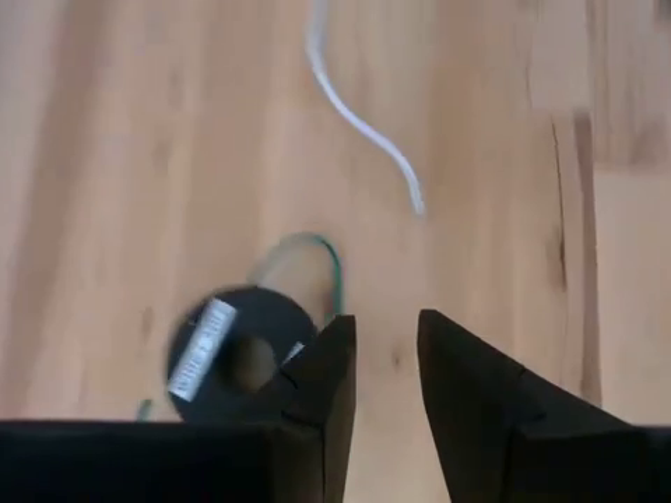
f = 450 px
[request] distance camera the surface at <344, 368>
[reply] 7.4 centimeters
[request] Find the distance between the surface at <306, 359> and the camera.
[reply] 7.8 centimeters
[request] Estimate depth: the surface at <90, 394>.
[reply] 22.7 centimeters
[request] For the surface at <189, 407> and the surface at <436, 375>, whose distance to the camera is larger?
[reply] the surface at <189, 407>
